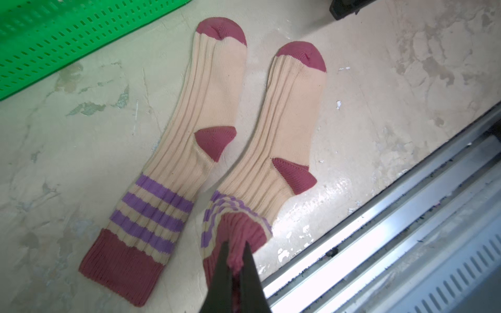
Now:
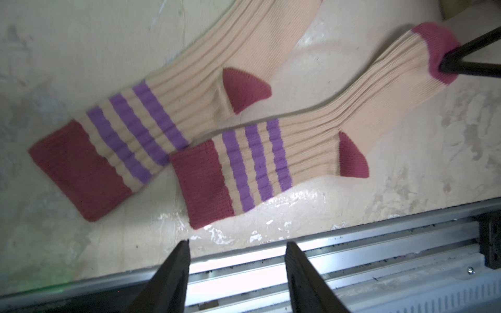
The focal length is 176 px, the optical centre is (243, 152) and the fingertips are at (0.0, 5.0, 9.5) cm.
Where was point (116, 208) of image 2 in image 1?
[156, 285]
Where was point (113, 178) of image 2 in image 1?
[145, 260]
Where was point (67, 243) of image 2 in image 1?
out of view
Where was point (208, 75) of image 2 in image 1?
[185, 143]
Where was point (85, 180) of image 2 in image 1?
[125, 272]
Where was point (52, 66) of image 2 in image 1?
[77, 196]
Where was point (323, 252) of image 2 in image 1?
[354, 239]
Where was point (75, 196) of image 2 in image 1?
[122, 290]
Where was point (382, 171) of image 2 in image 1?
[368, 139]
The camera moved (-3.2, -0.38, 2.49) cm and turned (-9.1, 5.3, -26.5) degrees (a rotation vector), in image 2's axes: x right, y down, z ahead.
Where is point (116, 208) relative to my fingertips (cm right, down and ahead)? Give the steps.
In image 1: (156, 285)
Lens distortion: small, but non-square pixels can throw off triangulation
Estimated depth ≈ 15.7 cm
Right of the camera ≈ -11.3 cm
Down from the camera ≈ 4.7 cm
From the fingertips = (right, down, depth) - fingertips = (-11.3, 4.7, 15.7) - (0.0, 5.0, 9.5) = (-11.3, -0.3, 6.2) cm
Between the fingers? no
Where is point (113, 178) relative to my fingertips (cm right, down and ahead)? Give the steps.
In image 1: (145, 260)
Lens distortion: small, but non-square pixels can throw off triangulation
Estimated depth ≈ 14.8 cm
Right of the camera ≈ -10.9 cm
Down from the camera ≈ 2.0 cm
From the fingertips = (right, down, depth) - fingertips = (-10.9, 2.0, 14.8) - (0.0, 5.0, 9.5) = (-10.9, -3.0, 5.3) cm
Between the fingers? no
